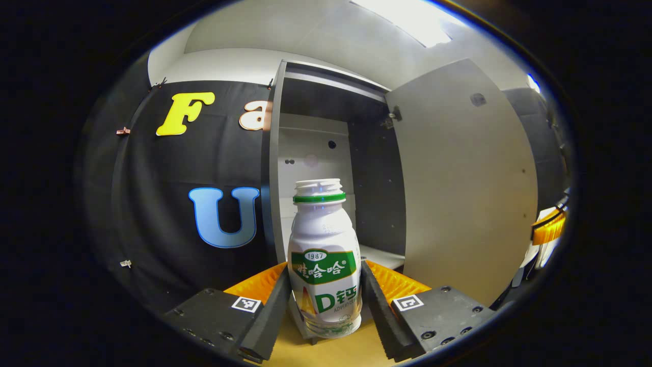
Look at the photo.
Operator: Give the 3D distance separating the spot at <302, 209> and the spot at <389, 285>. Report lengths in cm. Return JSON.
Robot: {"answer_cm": 8.7}
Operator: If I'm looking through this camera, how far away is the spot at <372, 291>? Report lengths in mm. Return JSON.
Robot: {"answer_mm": 87}
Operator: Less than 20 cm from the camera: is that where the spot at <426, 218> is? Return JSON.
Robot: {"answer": false}
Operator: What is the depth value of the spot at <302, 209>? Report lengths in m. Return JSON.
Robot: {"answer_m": 0.109}
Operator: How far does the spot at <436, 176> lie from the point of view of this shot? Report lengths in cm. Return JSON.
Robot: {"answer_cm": 22.7}
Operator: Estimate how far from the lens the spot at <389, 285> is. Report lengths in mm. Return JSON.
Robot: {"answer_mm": 86}
